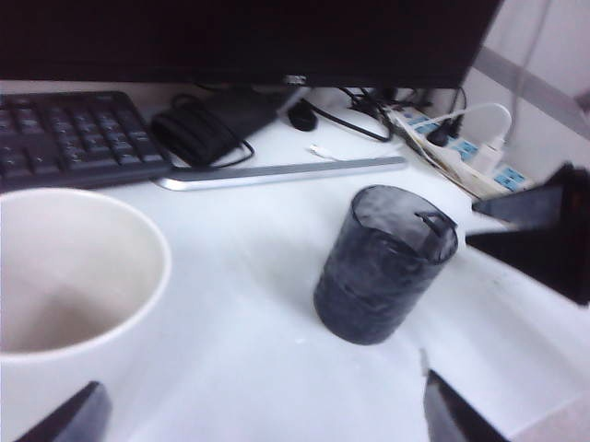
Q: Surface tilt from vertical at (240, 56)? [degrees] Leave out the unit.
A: 1
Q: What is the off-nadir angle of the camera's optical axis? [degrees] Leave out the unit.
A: 51
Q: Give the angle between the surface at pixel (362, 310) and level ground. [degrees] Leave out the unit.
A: 87
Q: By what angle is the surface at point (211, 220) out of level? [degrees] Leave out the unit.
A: 0
